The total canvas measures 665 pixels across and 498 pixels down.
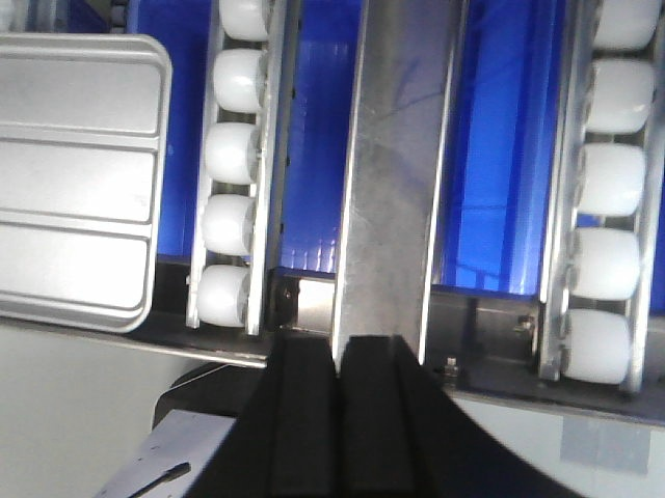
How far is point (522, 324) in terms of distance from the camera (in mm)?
239

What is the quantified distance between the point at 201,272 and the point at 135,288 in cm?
3.1

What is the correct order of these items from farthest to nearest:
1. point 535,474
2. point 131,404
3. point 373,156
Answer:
point 131,404 → point 373,156 → point 535,474

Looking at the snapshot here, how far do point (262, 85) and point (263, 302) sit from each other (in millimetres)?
103

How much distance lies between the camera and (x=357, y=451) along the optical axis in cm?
7.8

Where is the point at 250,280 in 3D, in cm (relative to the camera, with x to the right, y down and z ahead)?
(-4.0, 2.4, 24.5)

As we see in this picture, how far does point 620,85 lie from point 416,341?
139 millimetres

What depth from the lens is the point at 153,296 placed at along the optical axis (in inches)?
9.56

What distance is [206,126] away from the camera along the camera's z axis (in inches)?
9.75

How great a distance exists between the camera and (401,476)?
0.239ft

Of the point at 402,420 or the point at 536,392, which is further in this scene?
the point at 536,392

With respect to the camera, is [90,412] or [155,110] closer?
[155,110]

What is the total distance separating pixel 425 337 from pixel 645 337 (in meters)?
0.10

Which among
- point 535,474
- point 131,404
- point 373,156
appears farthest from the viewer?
point 131,404

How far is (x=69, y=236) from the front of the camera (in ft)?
0.81

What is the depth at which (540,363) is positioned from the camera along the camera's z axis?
23.1cm

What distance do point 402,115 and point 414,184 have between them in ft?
0.10

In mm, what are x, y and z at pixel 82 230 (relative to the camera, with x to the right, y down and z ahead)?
(-120, 0, 245)

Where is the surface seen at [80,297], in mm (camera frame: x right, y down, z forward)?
(-123, 32, 248)

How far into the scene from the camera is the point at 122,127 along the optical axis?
242 millimetres

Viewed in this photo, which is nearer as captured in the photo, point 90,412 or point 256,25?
point 256,25

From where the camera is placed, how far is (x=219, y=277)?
9.65 inches
